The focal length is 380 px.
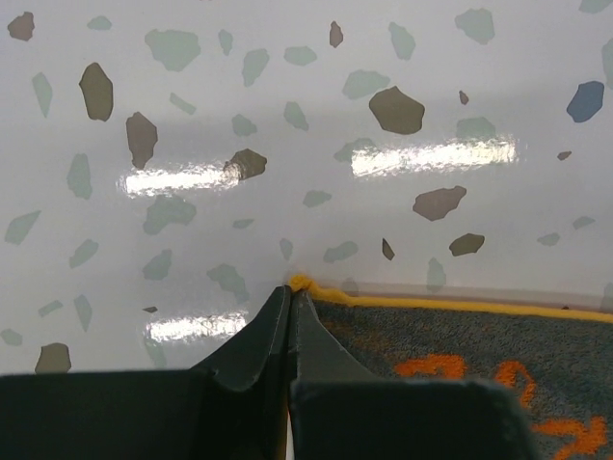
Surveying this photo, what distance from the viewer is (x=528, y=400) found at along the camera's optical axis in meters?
0.15

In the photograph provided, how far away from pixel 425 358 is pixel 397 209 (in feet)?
0.20

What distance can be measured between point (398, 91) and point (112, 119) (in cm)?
10.8

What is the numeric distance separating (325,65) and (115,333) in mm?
136

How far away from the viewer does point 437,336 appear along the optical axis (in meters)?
0.15

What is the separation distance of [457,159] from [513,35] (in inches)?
1.90

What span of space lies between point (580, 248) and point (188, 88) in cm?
16.5

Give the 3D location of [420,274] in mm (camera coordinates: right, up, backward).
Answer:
(46, -18, -150)

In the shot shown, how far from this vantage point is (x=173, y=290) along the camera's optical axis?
153 mm

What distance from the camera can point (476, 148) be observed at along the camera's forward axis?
0.465 ft

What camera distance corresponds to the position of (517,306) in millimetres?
150

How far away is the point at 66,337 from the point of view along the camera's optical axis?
0.16m

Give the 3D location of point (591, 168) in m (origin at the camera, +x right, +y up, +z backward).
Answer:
(0.110, 0.024, -0.142)

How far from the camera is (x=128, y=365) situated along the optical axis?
158mm

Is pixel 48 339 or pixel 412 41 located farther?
pixel 48 339

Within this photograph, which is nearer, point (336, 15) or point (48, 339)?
point (336, 15)

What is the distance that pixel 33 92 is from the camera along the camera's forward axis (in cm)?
14.2

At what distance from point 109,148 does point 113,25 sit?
0.145 feet

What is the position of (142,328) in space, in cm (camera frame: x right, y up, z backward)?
(-6.8, -4.1, -15.6)

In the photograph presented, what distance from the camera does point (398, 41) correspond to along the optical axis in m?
0.14
